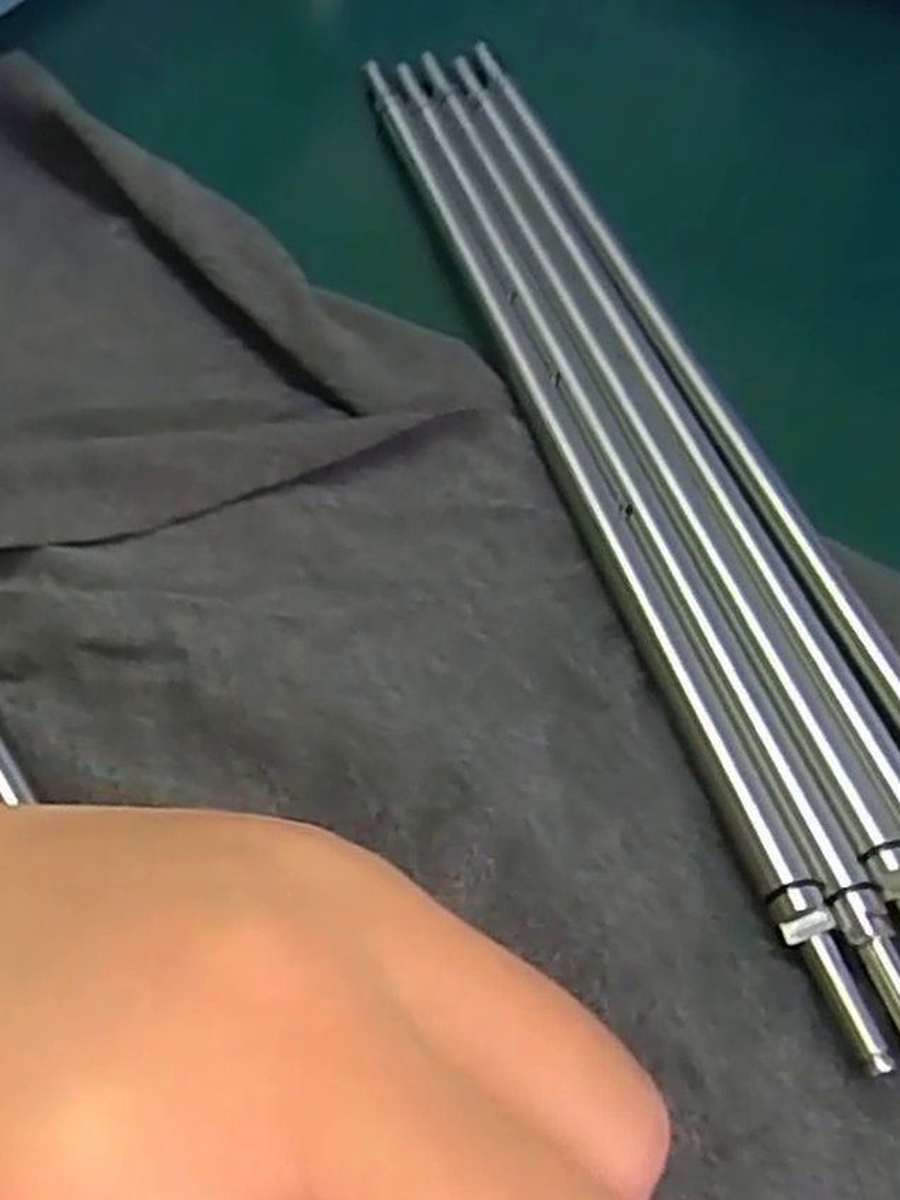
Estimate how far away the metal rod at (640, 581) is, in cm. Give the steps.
Opposite edges: (420, 109), (886, 1073)
Physical span ~ 20.6 cm
Span in the image = sqrt((886 - 420)**2 + (1073 - 109)**2) = 1071 px
Focal length ~ 1110 px
Distance = focal length * physical span / span in the image = 1110 * 20.6 / 1071 = 21.4 cm
